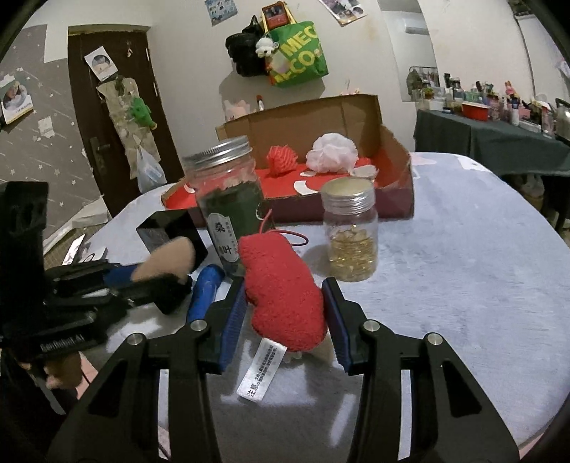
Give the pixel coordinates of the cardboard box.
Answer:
[395,171]

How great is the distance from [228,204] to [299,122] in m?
0.356

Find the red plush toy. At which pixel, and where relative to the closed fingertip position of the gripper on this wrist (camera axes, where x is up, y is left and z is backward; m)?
(285, 295), offset (0.004, 0.000, 0.027)

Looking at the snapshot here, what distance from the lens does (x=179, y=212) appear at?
9.07 inches

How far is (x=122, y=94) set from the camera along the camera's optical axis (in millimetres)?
1006

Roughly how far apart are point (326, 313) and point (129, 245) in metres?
0.397

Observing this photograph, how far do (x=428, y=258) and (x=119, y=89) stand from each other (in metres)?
1.799

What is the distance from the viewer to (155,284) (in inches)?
4.91

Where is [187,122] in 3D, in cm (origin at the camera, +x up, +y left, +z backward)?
(83.2, 75.3, -148.7)

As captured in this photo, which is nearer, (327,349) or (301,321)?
(301,321)

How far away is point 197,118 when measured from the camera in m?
1.454

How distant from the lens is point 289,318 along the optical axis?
9.9cm

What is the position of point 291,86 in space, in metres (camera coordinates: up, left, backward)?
(0.835, -0.049, -1.108)

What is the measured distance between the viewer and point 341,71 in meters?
1.057

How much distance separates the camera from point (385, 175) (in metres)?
0.305

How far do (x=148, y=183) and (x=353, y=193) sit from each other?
1.486 m

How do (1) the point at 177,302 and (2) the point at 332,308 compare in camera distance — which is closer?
(2) the point at 332,308

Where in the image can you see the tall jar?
[228, 199]

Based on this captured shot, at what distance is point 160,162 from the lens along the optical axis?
4.853 feet

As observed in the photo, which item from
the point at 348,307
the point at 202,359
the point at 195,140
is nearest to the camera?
the point at 202,359
